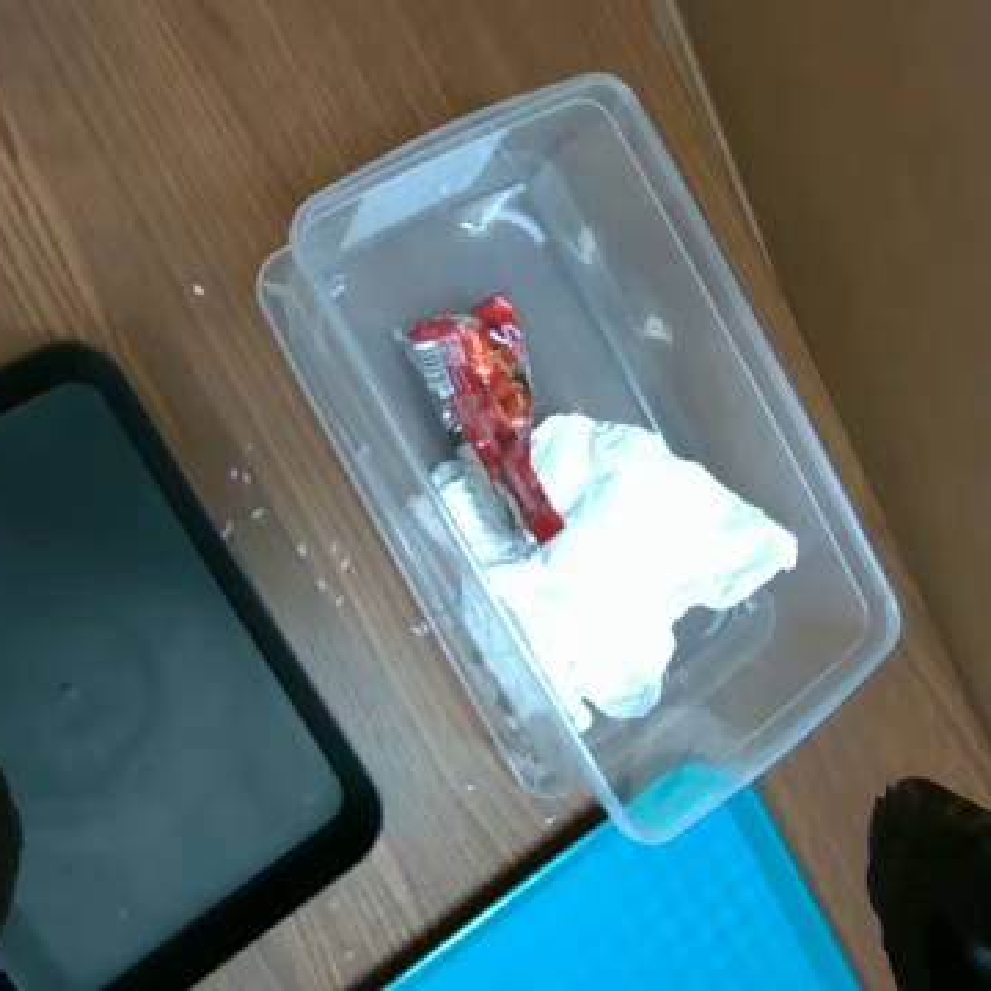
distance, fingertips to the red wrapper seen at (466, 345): 39.2cm
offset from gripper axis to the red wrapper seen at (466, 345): 0.8cm to the right, 6.4cm down
